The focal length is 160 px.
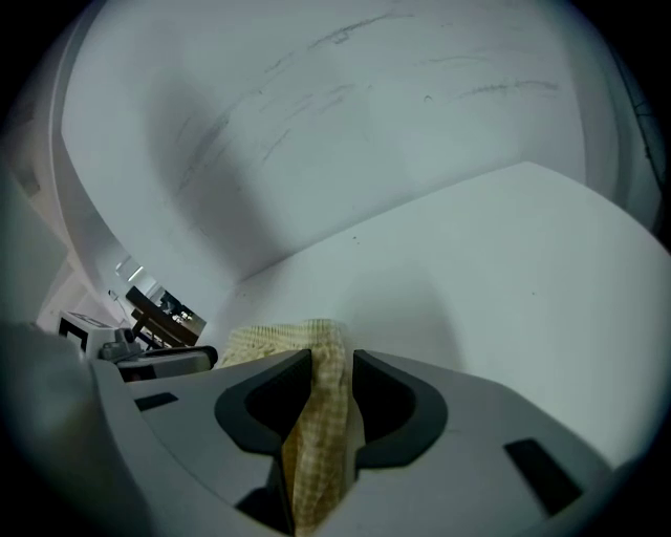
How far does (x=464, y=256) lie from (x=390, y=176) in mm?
169

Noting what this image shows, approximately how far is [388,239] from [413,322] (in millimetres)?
120

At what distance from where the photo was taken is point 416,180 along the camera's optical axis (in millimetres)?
215

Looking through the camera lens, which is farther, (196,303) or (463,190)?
(196,303)

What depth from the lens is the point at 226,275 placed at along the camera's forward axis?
410 mm

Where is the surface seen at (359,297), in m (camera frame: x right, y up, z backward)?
(0.028, -0.027, -0.162)

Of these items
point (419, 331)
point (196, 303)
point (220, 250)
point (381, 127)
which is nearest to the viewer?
point (419, 331)

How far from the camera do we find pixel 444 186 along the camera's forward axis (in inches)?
8.27

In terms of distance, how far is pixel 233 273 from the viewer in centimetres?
40.2

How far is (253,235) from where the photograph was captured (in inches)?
12.45

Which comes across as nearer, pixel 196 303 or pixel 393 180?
pixel 393 180

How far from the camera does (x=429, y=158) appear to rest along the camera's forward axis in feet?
0.62

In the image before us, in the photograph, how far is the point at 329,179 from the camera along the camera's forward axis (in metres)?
0.23

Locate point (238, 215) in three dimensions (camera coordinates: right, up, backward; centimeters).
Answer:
(-19.1, 11.5, -28.6)

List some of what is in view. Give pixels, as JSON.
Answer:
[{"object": "cloth", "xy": [315, 430]}]

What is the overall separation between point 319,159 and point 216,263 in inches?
14.85

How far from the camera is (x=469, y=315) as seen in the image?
90 mm
